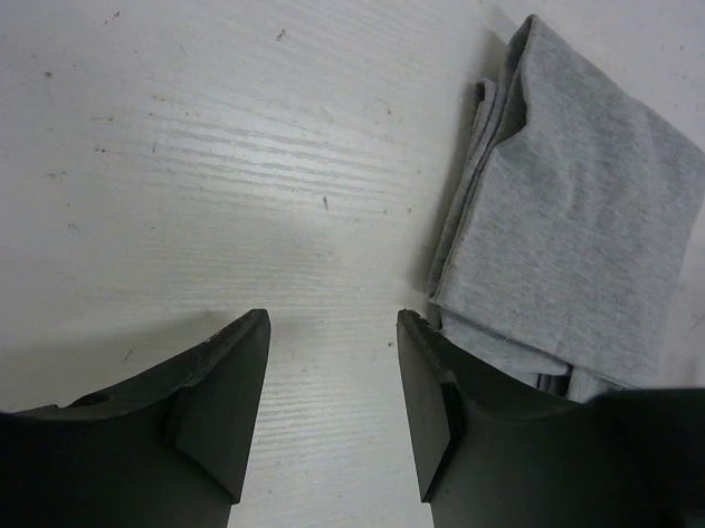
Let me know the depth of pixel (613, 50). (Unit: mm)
272 mm.
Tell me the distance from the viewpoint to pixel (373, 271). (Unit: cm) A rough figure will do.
20 cm.
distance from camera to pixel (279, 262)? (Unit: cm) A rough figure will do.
17 cm.
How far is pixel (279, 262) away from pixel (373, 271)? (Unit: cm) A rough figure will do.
4 cm.
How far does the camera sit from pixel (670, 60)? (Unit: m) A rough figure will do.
0.31 m.
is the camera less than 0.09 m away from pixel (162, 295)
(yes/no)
No.
